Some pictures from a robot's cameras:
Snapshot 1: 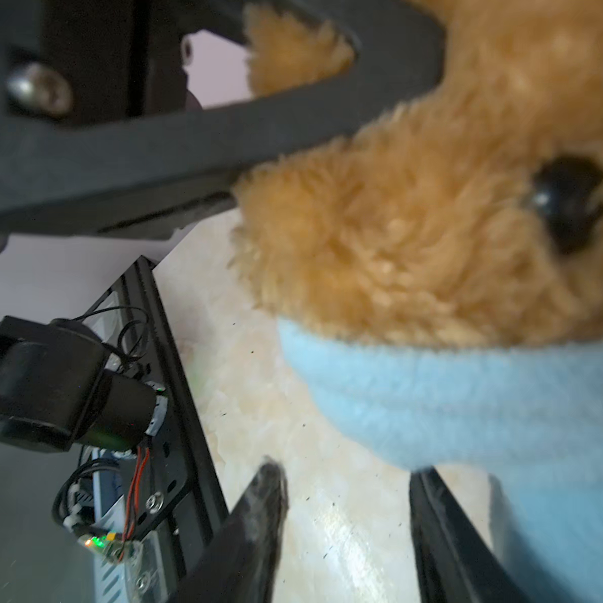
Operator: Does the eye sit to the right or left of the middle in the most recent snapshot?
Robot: right
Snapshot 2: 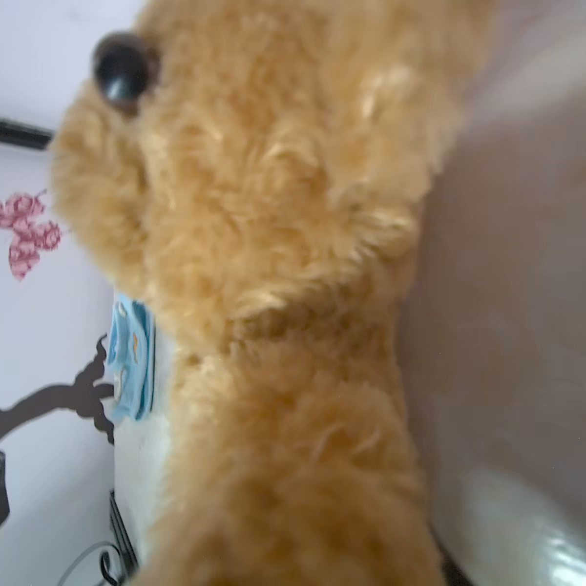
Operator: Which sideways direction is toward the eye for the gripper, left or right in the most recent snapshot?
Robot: left
